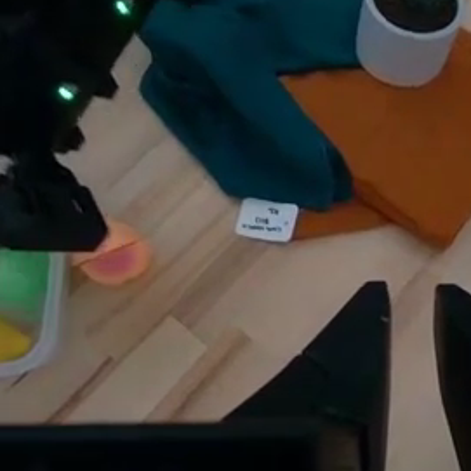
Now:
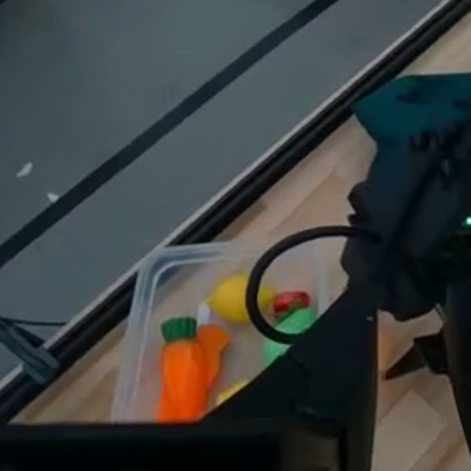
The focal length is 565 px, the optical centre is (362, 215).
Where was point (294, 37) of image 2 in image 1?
out of view
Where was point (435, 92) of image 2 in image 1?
out of view
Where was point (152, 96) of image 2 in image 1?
out of view
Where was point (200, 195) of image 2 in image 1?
out of view
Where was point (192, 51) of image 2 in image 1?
out of view
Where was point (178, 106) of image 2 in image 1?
out of view
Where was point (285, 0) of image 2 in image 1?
out of view
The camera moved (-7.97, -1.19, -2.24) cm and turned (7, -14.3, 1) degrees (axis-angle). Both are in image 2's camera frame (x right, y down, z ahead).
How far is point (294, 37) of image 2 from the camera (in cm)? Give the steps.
Match in image 1: out of view, so can't triangulate
Estimated depth ~ 207.7 cm
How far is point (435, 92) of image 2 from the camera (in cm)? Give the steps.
Match in image 1: out of view, so can't triangulate
Estimated depth ~ 63.0 cm
